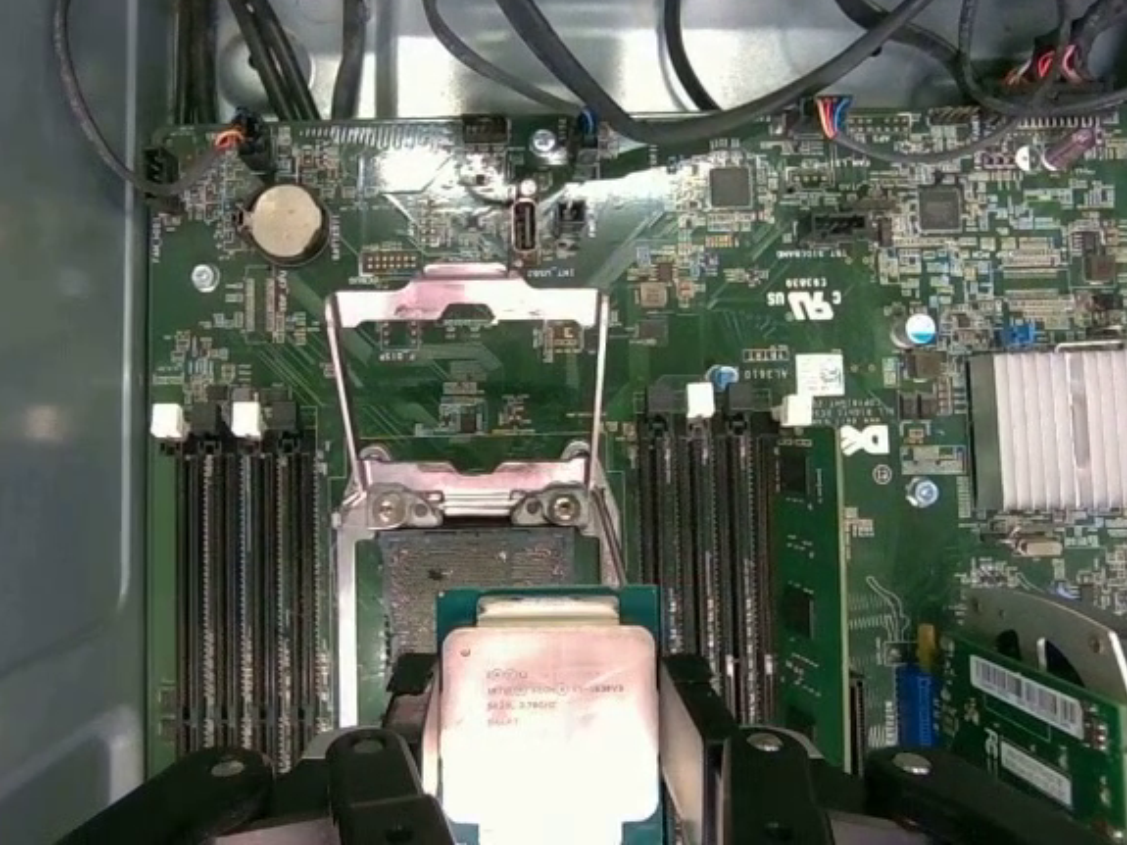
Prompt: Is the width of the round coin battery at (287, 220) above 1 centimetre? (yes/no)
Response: Yes

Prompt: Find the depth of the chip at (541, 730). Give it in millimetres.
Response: 152 millimetres

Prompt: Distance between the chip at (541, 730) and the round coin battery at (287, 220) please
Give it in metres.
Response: 0.143 metres

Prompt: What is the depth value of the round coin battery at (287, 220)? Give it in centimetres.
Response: 21.0 centimetres

